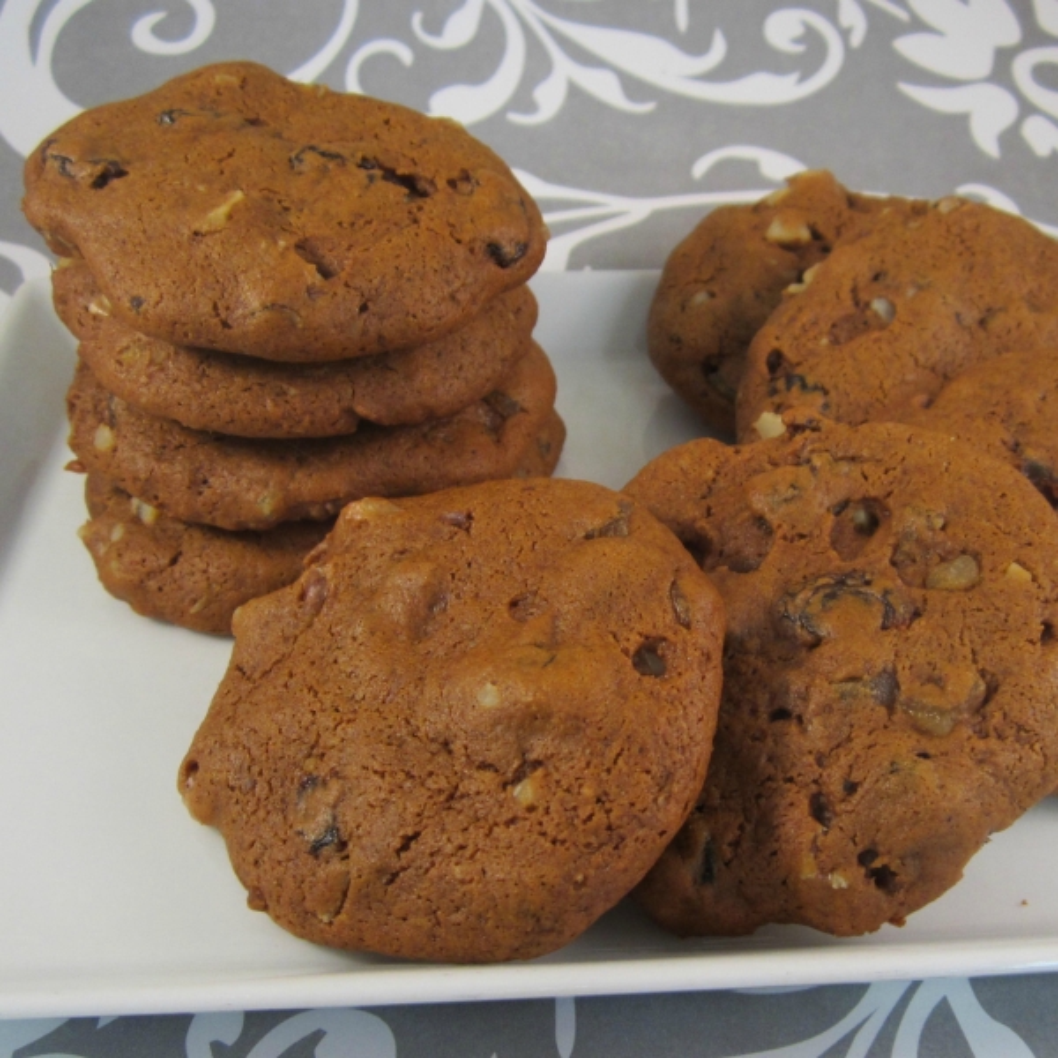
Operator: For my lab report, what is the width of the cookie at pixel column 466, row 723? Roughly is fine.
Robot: 0.07m
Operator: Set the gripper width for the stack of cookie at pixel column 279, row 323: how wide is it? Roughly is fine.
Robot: 0.08m
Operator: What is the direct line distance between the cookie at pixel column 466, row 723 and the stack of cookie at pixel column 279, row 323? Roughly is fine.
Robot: 0.06m
